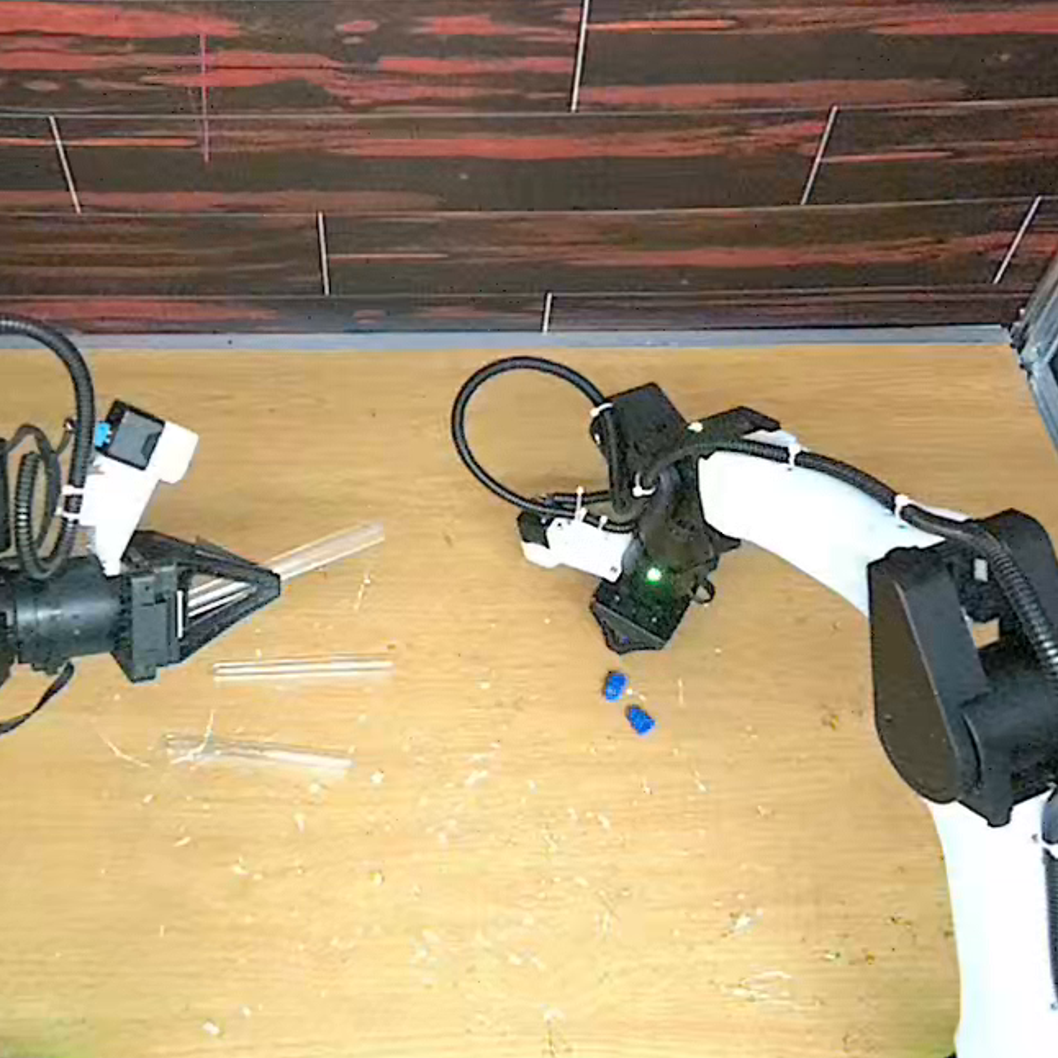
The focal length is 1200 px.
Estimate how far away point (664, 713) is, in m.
0.961
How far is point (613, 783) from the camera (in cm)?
92.3
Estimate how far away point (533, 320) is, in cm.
122.5
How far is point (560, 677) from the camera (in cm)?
98.2
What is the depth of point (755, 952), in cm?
85.6
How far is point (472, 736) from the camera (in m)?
0.953
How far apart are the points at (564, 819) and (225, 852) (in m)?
0.255
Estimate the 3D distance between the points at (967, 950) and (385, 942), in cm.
38.6
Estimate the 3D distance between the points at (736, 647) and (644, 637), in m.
0.140
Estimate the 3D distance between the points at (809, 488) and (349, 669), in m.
0.431
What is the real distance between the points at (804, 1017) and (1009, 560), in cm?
41.0
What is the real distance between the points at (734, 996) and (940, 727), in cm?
35.4
